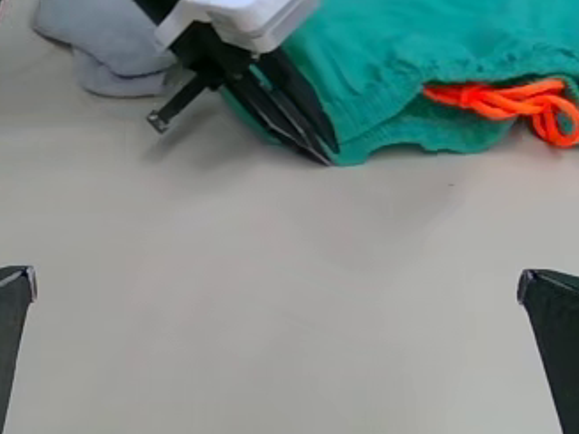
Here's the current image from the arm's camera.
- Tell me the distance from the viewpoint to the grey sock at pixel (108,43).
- 47.6 cm.
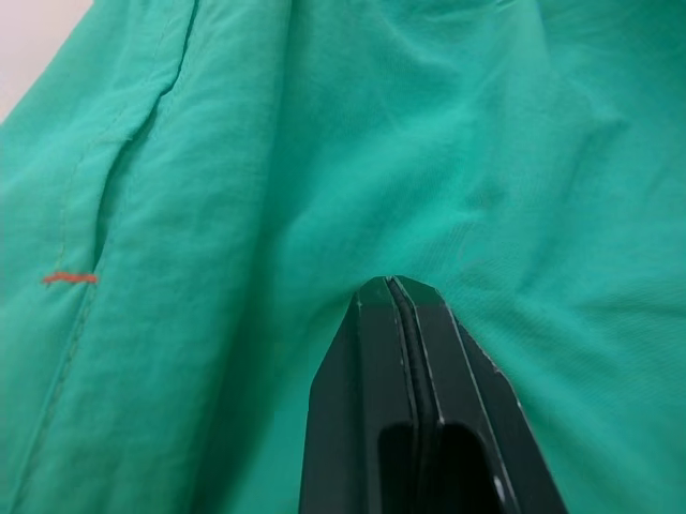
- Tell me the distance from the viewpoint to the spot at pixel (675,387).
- 8.0 cm.
